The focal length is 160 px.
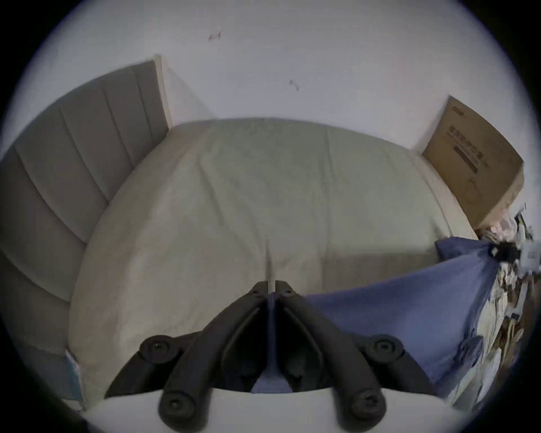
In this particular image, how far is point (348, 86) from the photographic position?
0.49 m

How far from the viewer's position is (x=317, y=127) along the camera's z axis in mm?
621

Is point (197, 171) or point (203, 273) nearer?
point (203, 273)

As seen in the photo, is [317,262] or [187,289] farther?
[317,262]

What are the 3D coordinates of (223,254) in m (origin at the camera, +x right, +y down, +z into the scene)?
(-0.080, 0.063, 0.260)

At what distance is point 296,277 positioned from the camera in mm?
244

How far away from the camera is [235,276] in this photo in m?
0.24

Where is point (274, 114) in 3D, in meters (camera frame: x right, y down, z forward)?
(0.016, -0.470, 0.633)

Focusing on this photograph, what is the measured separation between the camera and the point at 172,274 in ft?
0.75

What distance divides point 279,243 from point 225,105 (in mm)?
673

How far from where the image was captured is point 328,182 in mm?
389

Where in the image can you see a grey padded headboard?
(73,152)

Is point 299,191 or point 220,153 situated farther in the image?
point 220,153

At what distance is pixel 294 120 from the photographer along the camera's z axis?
0.65 m

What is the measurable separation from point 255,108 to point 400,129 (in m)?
0.77

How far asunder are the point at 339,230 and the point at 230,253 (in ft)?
0.70

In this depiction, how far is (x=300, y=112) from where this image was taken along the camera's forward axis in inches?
24.43

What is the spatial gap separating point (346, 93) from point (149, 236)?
2.839 feet
